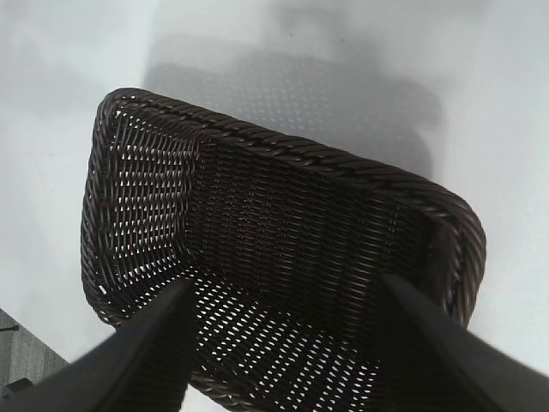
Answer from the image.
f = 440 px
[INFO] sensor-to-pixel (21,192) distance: 20.4 in.
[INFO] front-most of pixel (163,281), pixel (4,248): Pixel (163,281).
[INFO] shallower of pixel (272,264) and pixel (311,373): Pixel (311,373).
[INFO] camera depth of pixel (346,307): 13.1 in.
